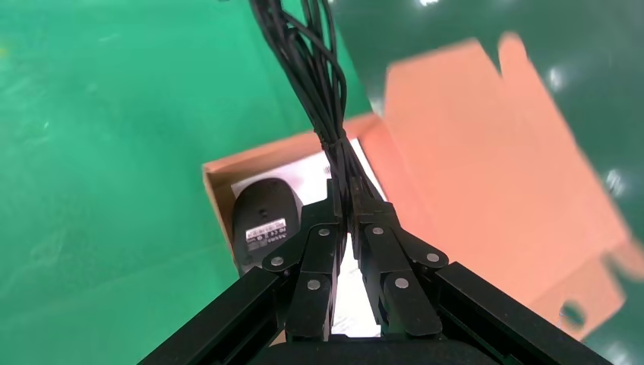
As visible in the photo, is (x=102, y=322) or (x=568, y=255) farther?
(x=568, y=255)

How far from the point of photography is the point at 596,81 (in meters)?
0.47

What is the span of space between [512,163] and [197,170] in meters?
0.34

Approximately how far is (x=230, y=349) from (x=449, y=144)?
32.3cm

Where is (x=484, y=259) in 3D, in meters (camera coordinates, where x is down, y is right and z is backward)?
(0.072, 0.156, -0.322)

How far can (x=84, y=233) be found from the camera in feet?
0.83

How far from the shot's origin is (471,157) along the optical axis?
14.00 inches

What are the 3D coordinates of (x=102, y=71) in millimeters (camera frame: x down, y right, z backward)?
(-103, -199, -294)

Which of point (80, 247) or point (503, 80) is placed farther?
point (503, 80)

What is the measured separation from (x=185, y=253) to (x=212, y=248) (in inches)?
0.84

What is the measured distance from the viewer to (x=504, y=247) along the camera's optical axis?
332 millimetres

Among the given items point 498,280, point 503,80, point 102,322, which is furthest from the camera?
point 503,80

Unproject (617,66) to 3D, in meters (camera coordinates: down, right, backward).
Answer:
(-0.181, 0.445, -0.497)

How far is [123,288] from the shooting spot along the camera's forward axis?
251 mm

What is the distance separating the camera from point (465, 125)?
36.7 cm

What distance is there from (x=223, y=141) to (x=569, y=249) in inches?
15.07

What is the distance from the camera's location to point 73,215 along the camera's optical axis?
25.4 centimetres

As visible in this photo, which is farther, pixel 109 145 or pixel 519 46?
pixel 519 46

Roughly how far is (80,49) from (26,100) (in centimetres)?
6.4

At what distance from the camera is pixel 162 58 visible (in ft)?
1.05

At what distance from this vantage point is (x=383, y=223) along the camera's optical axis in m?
0.12

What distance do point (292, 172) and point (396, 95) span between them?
137 mm

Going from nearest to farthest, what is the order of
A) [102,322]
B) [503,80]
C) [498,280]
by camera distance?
[102,322]
[498,280]
[503,80]
